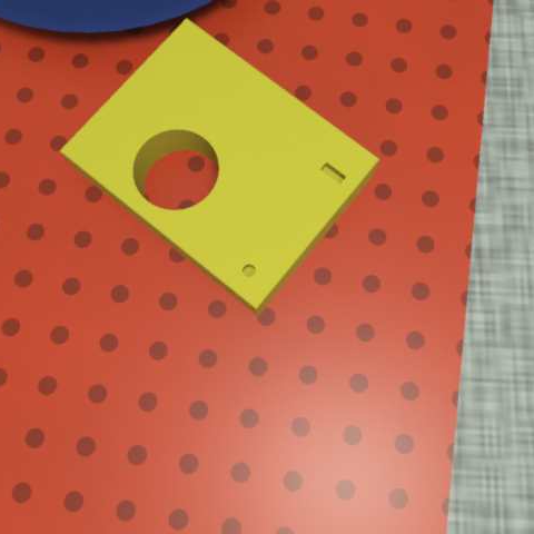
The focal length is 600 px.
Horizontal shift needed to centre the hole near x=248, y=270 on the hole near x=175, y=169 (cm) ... 5.6
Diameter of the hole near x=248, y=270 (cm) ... 0.5
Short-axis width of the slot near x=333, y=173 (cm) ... 0.5
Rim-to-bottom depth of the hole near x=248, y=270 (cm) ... 0.5
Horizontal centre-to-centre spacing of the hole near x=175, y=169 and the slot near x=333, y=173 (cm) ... 6.9
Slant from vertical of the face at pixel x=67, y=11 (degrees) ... 68
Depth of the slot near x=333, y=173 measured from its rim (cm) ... 0.5
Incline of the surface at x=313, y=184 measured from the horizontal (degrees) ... 0
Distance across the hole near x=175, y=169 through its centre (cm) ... 3.8
